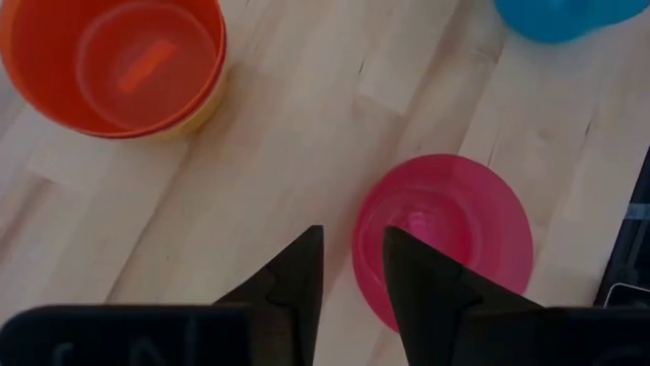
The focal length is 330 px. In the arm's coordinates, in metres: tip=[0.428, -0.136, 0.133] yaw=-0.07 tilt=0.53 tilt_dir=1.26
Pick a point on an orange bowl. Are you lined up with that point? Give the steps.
Orange bowl: at (114, 61)
Going straight down, the gripper lands at: (315, 241)
Error right in the image ~ -0.142 m
Error up in the image ~ 0.121 m
Image right, in the arm's axes = (cos(yaw), sin(yaw)) = (cos(-0.07), sin(-0.07)) = (0.998, -0.070)
Image up, in the arm's axes = (-sin(yaw), cos(yaw)) = (0.070, 0.998)
Move = error right * image right + error up * image up = -0.142 * (0.998, -0.070) + 0.121 * (0.070, 0.998) = (-0.133, 0.131) m
Target = tip + move = (0.428, -0.136) + (-0.133, 0.131) = (0.295, -0.005) m
Distance to move = sqrt((-0.133)**2 + 0.131**2) = 0.187 m
Lined up (within 0.02 m)? 0.187 >= 0.02, so no
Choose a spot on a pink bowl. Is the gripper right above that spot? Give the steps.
Pink bowl: at (441, 197)
Going straight down, the gripper lands at: (315, 241)
Error right in the image ~ 0.095 m
Error up in the image ~ 0.033 m
Image right, in the arm's axes = (cos(yaw), sin(yaw)) = (cos(-0.07), sin(-0.07)) = (0.998, -0.070)
Image up, in the arm's axes = (-sin(yaw), cos(yaw)) = (0.070, 0.998)
Move = error right * image right + error up * image up = 0.095 * (0.998, -0.070) + 0.033 * (0.070, 0.998) = (0.097, 0.026) m
Target = tip + move = (0.428, -0.136) + (0.097, 0.026) = (0.525, -0.110) m
Distance to move = sqrt(0.097**2 + 0.026**2) = 0.100 m
Lined up (within 0.02 m)? 0.100 >= 0.02, so no
